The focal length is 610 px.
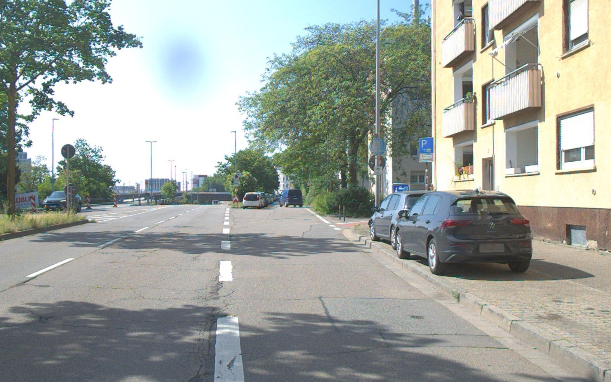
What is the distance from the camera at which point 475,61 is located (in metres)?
22.5

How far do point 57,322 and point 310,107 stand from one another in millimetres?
37426

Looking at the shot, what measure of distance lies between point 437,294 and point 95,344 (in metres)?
5.49

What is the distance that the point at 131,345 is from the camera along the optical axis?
6.28m

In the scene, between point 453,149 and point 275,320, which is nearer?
point 275,320

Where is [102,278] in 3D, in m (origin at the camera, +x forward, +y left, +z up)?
(10.77, 3.59, -1.47)

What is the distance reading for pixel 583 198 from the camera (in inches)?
583

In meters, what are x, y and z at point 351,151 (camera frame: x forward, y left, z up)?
(44.10, -3.29, 2.68)

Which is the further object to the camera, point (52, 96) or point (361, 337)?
point (52, 96)

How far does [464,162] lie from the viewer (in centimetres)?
2542

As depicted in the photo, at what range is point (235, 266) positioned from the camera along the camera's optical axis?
12550 millimetres

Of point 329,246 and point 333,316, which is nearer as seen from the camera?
point 333,316

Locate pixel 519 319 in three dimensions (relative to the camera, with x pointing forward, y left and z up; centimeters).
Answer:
(725, -250, -144)

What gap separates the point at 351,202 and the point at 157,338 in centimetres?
3351

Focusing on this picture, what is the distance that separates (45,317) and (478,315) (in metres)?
5.47

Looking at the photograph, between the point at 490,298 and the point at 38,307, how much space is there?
6.08 metres

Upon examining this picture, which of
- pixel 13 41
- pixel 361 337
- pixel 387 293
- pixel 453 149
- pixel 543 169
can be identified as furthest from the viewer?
pixel 453 149

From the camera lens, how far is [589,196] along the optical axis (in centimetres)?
1454

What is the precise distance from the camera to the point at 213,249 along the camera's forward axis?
1610cm

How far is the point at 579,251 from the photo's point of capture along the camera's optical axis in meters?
13.5

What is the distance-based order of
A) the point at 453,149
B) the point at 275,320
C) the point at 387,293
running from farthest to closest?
the point at 453,149, the point at 387,293, the point at 275,320

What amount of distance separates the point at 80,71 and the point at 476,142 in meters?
14.0

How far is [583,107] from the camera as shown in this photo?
48.8 ft
